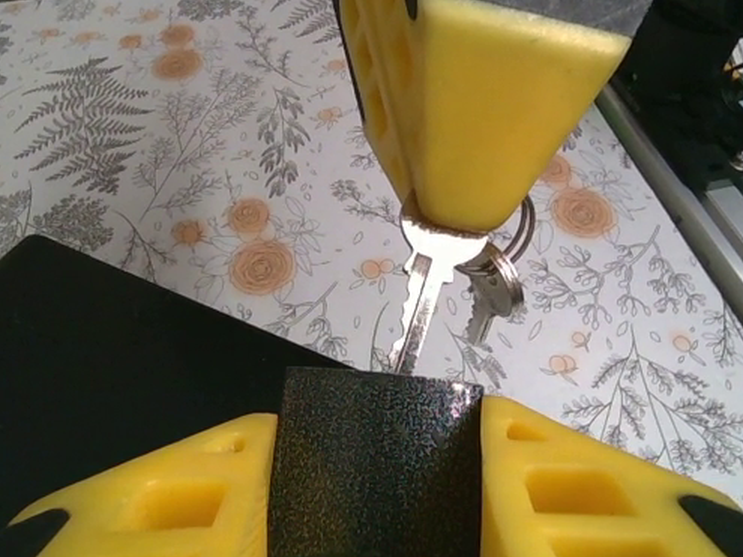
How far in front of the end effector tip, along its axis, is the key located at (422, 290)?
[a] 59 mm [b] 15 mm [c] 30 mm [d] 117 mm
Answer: b
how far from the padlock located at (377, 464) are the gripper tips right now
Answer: 10 mm
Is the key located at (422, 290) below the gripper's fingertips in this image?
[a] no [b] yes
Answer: a
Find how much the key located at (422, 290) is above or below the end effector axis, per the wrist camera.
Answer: up: 18 mm
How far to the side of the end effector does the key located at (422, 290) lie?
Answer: right: 9 mm
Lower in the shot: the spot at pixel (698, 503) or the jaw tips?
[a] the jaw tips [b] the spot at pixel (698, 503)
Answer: b
